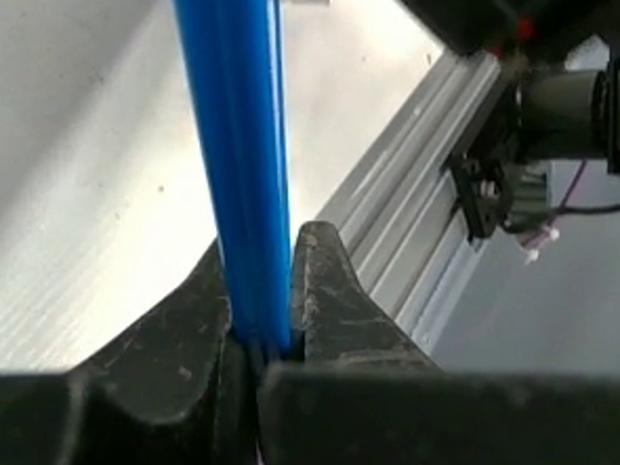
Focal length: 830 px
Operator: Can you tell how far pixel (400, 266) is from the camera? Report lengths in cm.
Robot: 45.9 centimetres
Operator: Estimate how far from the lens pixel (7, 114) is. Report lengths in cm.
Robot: 24.8 centimetres
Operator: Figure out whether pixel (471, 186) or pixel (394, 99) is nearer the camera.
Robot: pixel (394, 99)
